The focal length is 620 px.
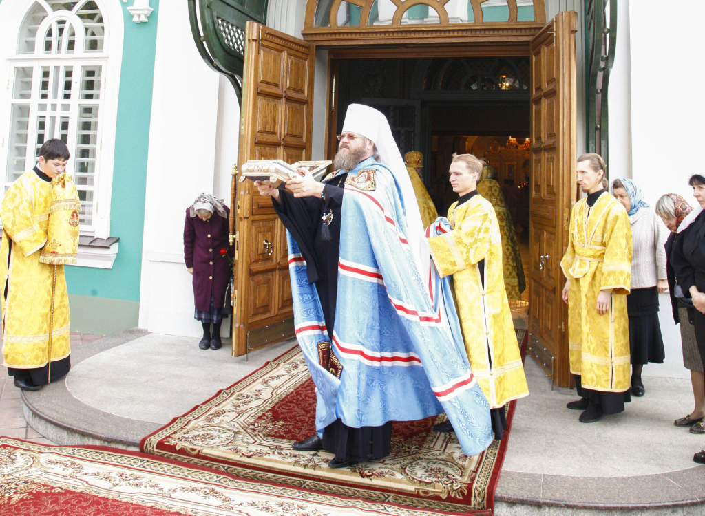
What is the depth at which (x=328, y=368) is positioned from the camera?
3260mm

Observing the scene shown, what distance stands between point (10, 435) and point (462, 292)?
2.96 metres

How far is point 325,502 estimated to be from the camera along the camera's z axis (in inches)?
114

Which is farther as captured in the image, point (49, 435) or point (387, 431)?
point (49, 435)

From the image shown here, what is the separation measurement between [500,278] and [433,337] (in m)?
0.73

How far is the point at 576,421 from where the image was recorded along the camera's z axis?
13.0ft

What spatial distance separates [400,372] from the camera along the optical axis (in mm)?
3152

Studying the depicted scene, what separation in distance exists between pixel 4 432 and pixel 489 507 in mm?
3062

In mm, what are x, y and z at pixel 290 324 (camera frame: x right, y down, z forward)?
(-587, 633, 5895)

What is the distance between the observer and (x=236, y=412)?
3982 millimetres

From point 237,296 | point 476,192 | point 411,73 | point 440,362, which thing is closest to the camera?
point 440,362

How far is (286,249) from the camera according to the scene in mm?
5730

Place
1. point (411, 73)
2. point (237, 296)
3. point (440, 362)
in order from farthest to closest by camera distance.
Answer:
point (411, 73) > point (237, 296) > point (440, 362)

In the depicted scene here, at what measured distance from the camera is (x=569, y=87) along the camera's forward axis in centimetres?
452

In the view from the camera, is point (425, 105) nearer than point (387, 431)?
No

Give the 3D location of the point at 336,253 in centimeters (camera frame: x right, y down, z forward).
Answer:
(-9, -2, 325)

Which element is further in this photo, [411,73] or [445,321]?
[411,73]

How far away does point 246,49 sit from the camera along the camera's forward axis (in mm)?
5102

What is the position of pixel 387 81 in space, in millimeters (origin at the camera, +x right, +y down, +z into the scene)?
(533, -2655, 9305)

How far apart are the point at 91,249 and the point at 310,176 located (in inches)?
174

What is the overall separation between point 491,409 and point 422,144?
685 centimetres

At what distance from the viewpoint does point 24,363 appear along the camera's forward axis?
14.1 ft

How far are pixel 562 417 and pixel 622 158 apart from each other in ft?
7.42
